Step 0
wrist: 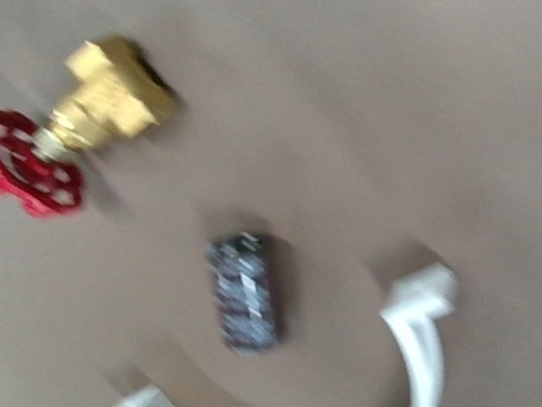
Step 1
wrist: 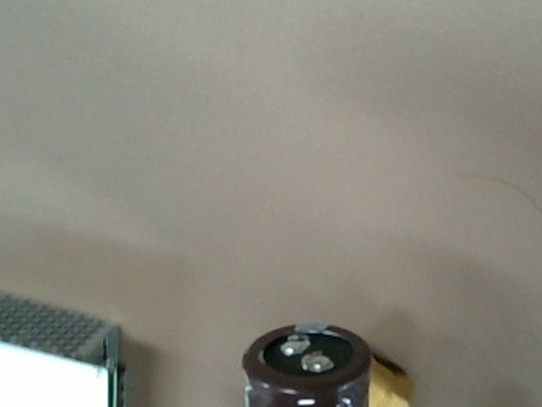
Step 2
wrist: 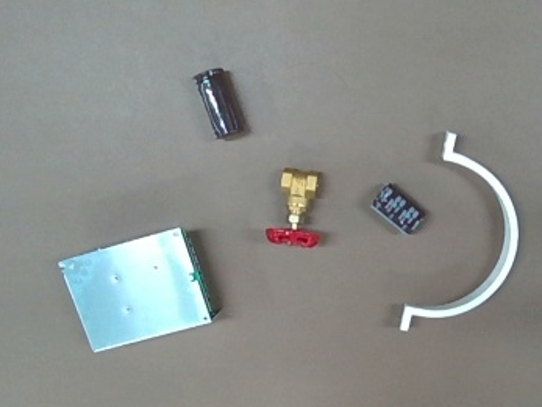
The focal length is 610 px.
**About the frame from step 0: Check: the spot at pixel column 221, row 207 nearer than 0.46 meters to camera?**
Yes.

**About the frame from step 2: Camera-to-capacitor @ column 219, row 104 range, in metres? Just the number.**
0.587

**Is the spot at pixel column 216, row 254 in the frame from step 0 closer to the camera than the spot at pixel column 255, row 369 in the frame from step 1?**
No.

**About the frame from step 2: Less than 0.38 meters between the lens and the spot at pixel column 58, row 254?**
No.

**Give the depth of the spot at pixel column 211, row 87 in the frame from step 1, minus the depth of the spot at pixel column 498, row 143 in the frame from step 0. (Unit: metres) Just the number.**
0.045

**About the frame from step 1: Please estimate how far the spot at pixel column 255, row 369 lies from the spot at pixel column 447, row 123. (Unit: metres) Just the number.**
0.150

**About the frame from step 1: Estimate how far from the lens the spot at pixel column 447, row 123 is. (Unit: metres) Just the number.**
0.243

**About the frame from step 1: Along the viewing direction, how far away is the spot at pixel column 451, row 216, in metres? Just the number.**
0.255

